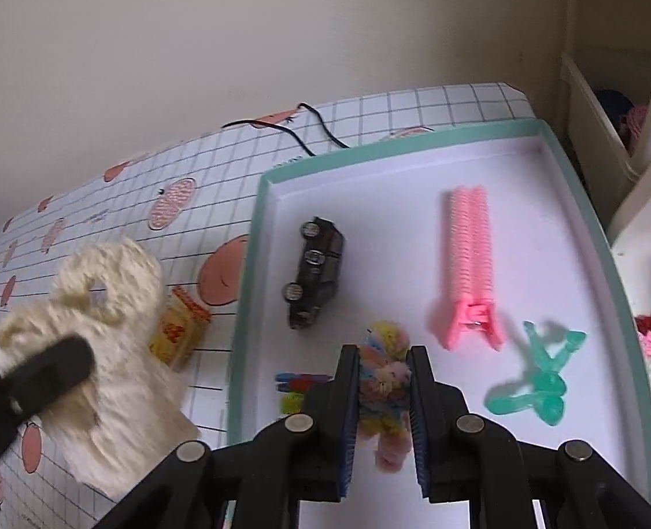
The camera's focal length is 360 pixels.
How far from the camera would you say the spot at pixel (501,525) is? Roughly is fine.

4 cm.

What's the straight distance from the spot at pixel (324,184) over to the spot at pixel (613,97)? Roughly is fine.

36 cm.

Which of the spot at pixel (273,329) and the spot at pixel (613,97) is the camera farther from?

The spot at pixel (613,97).

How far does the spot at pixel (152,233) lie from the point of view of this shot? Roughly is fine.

36 cm.

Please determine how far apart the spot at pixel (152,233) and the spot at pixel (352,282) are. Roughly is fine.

25 cm.

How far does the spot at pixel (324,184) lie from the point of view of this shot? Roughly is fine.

29 cm.

